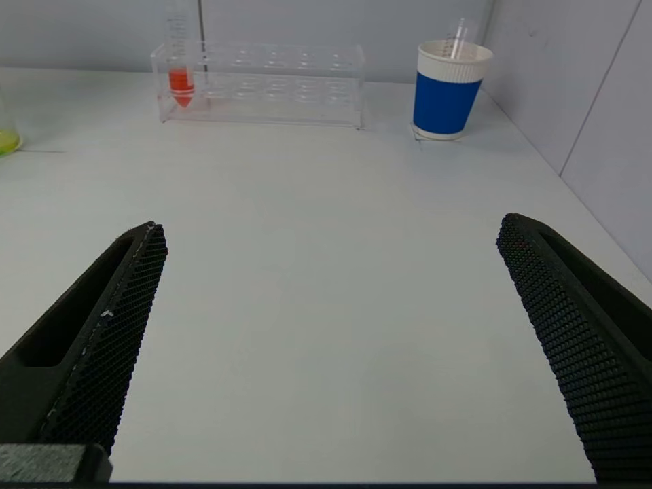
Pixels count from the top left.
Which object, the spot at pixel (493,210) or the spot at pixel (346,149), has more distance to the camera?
The spot at pixel (346,149).
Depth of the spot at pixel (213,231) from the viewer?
349 millimeters.
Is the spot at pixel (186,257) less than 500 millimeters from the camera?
Yes.
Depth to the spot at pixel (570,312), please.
94 millimeters.
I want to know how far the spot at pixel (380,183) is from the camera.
428 millimeters.
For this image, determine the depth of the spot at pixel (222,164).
436 millimeters.
